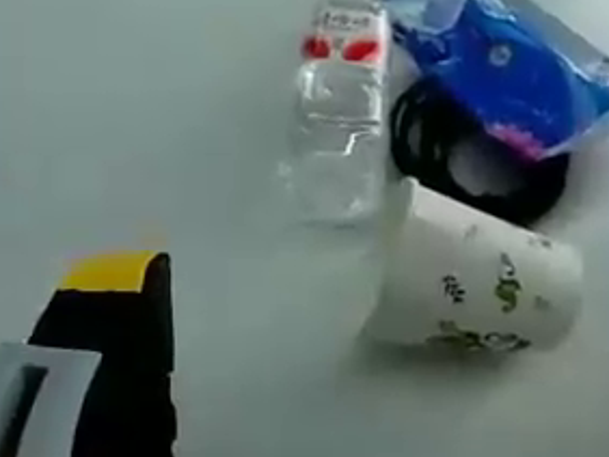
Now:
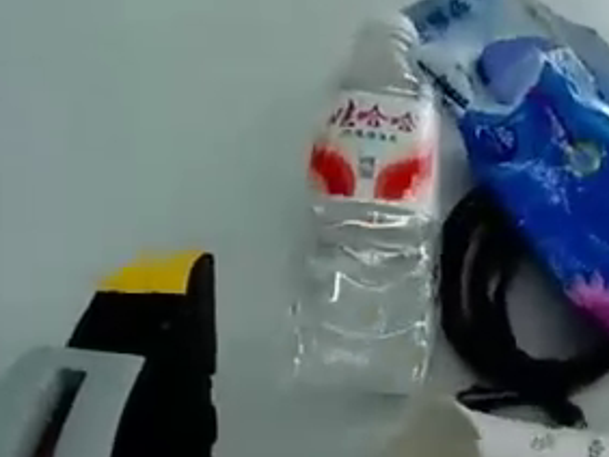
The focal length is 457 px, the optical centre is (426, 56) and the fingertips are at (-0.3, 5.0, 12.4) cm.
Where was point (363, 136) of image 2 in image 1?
[336, 29]
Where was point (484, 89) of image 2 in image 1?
[428, 29]
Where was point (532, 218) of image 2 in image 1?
[462, 91]
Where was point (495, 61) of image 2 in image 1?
[434, 7]
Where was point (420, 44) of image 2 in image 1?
out of view
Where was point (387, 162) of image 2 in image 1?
[353, 41]
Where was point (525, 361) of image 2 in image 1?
[467, 195]
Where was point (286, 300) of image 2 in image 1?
[277, 162]
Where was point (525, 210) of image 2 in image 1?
[457, 85]
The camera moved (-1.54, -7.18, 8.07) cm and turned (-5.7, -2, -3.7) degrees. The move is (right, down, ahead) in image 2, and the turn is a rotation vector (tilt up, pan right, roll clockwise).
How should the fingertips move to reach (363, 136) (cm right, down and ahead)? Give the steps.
Same point in image 1: (336, 29)
Lens distortion: small
Without the rotation = (336, 29) rotated by (5.7, 2, 3.7) degrees = (355, -22)
Disparity in y = -22 - 136 = -158 px
Pixels from centre = -22 - 56 = -78 px
Depth = (focal length * move down - pixels from centre * move ahead) / disparity = (457 * (-7.18) - (-78) * 8.07) / (-158) = (-3281.26 - (-629.46)) / (-158) = -2651.8 / (-158) = 16.8 cm
Right of the camera = (x - centre x) * depth / focal length = (363 - 426) * 16.8 / 457 = -2.3 cm
Down from the camera = (y - centre y) * depth / focal length = (136 - 56) * 16.8 / 457 = 2.9 cm
Offset = (right, down, depth) - fingertips = (-2.3, 2.9, 16.8) - (-0.3, 5.0, 12.4) = (-2.0, -2.1, 4.4) cm
Would the fingertips close on that exact spot? no
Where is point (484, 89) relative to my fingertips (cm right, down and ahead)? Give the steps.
Same point in image 1: (428, 29)
Lens distortion: small
Without the rotation = (428, 29) rotated by (5.7, 2, 3.7) degrees = (447, -16)
Disparity in y = -16 - 89 = -105 px
Pixels from centre = -16 - 56 = -72 px
Depth = (focal length * move down - pixels from centre * move ahead) / disparity = (457 * (-7.18) - (-72) * 8.07) / (-105) = (-3281.26 - (-581.04)) / (-105) = -2700.22 / (-105) = 25.7 cm
Right of the camera = (x - centre x) * depth / focal length = (484 - 426) * 25.7 / 457 = 3.3 cm
Down from the camera = (y - centre y) * depth / focal length = (89 - 56) * 25.7 / 457 = 1.9 cm
Offset = (right, down, depth) - fingertips = (3.3, 1.9, 25.7) - (-0.3, 5.0, 12.4) = (3.6, -3.1, 13.3) cm
Would the fingertips close on that exact spot? no
